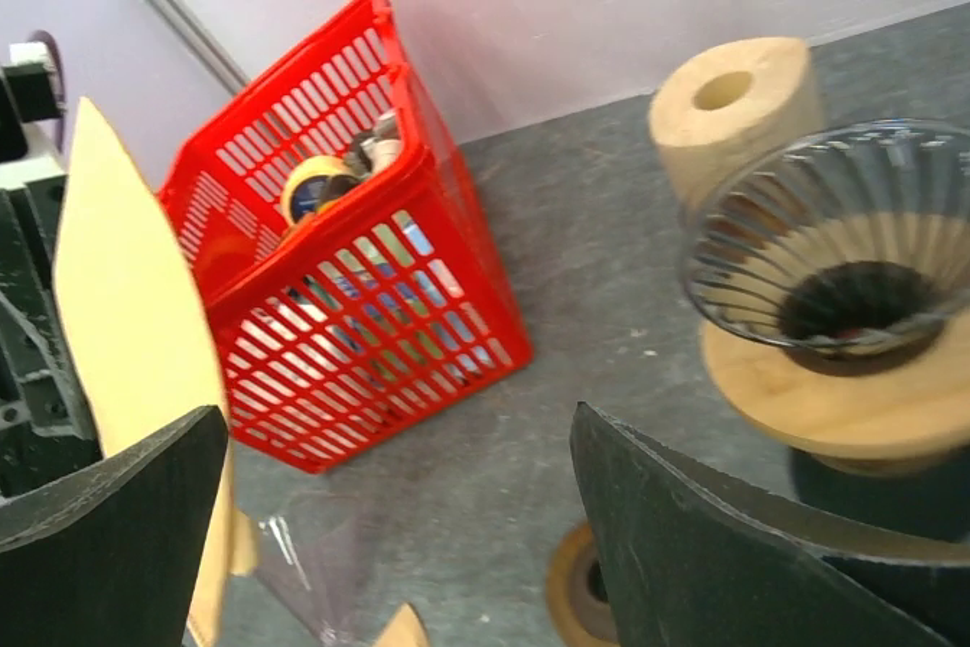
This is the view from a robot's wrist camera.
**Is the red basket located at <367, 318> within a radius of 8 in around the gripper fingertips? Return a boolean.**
False

